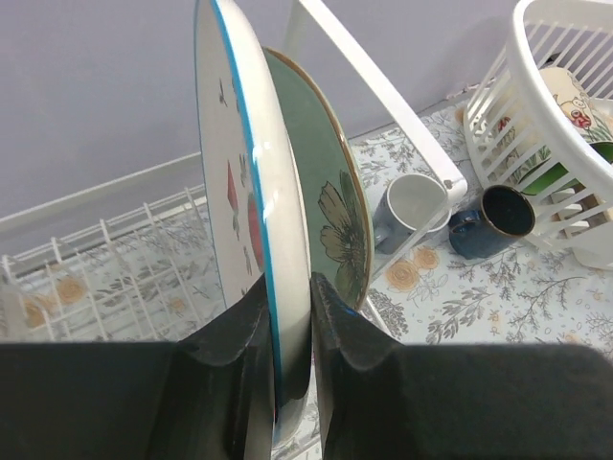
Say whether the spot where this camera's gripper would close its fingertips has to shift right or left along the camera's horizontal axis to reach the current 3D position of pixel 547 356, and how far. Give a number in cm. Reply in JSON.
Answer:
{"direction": "right", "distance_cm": 2.4}

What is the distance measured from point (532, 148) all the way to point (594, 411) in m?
0.44

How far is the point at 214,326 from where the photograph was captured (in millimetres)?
89

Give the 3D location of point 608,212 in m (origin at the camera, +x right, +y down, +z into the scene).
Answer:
(0.309, -0.021, 0.370)

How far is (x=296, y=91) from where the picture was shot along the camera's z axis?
20.2 centimetres

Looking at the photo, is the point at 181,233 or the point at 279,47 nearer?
the point at 279,47

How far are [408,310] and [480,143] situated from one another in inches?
9.61

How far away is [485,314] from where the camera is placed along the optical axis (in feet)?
1.41

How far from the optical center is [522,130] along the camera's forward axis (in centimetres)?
41.0

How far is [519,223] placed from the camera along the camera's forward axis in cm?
41.2

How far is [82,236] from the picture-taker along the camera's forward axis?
0.39m

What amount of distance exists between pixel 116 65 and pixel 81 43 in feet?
0.09

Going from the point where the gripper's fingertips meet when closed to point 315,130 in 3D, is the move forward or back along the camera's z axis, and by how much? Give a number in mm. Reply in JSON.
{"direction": "forward", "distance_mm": 51}

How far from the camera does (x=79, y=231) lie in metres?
0.37

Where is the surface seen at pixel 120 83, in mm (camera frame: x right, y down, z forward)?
(-140, -117, 291)

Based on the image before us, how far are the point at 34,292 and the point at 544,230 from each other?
0.56 metres

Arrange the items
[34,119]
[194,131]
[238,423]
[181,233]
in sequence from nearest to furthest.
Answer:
[238,423], [34,119], [194,131], [181,233]

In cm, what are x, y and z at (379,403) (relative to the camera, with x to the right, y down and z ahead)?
(0.9, 1.8, 4.0)

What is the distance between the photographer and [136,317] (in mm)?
369

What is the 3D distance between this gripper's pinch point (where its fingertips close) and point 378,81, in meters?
0.12

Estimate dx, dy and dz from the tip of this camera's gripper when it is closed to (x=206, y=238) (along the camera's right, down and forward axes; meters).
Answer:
(-0.101, -0.013, 0.267)

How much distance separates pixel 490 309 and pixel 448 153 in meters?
0.22

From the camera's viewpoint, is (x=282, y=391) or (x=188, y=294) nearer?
(x=282, y=391)

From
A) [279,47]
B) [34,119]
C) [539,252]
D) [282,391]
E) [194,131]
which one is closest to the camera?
[282,391]

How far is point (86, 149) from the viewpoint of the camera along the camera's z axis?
326mm

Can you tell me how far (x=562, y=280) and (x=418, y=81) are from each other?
31.9 centimetres

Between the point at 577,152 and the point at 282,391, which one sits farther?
the point at 577,152
